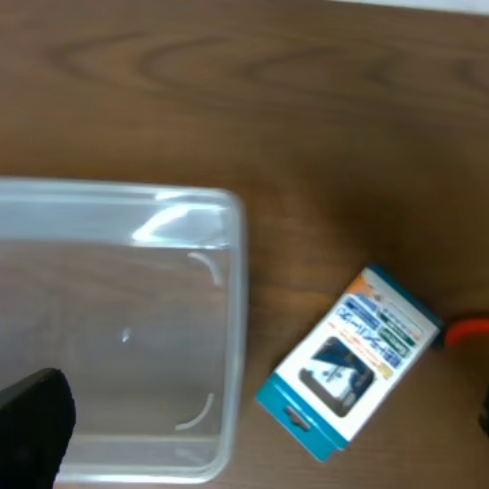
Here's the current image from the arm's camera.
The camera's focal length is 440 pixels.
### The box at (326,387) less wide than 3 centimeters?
No

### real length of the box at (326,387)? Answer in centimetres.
Along its longest axis, the box at (326,387) measures 14.7 centimeters.

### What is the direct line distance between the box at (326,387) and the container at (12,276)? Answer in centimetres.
The direct distance between the box at (326,387) and the container at (12,276) works out to 28.5 centimeters.

